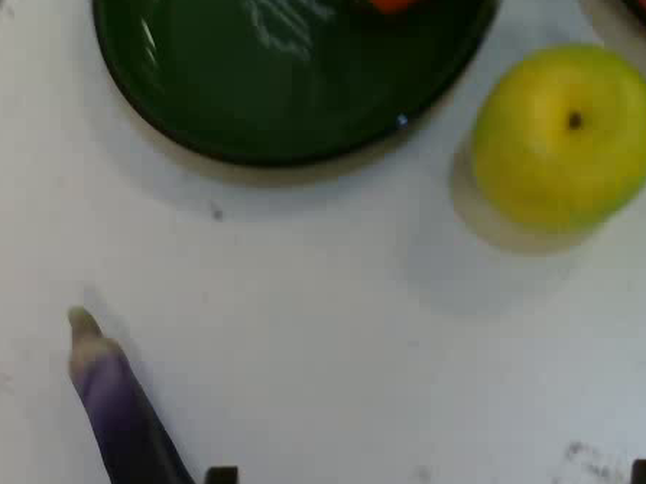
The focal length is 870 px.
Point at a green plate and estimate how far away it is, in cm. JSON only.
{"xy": [266, 78], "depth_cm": 49.3}
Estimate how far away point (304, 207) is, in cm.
47.5
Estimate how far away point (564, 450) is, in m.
0.42
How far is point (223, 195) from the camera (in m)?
0.49
